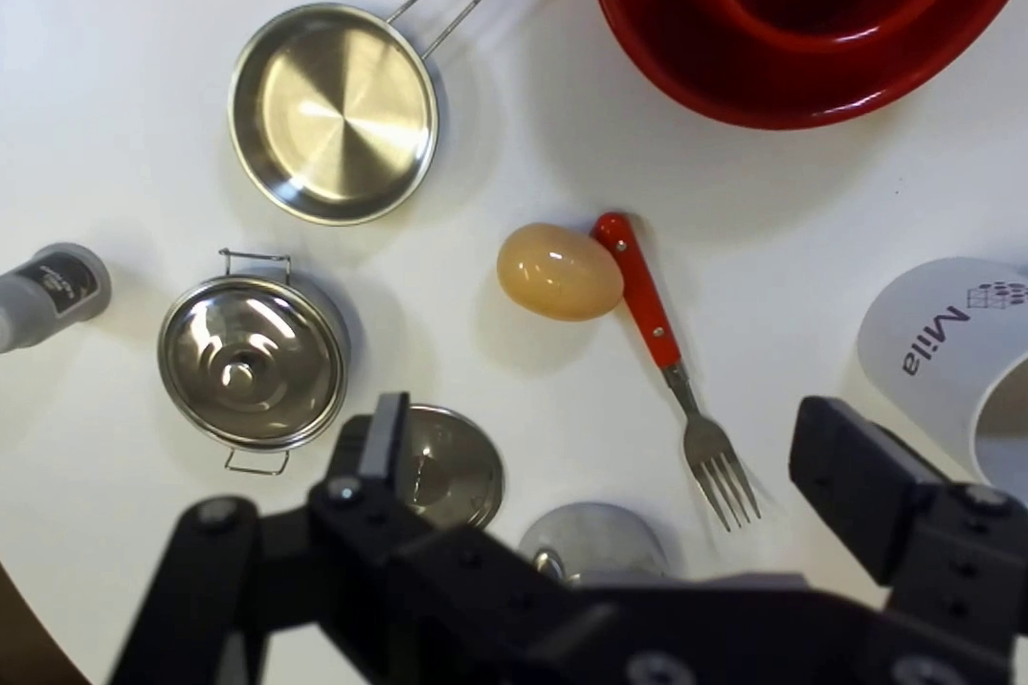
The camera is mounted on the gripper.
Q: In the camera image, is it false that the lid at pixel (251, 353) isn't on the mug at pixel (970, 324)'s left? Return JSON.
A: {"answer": "yes"}
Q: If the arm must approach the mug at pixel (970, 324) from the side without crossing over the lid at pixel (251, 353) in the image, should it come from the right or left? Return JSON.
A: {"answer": "right"}
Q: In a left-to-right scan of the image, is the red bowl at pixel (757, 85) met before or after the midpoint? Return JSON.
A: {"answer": "after"}
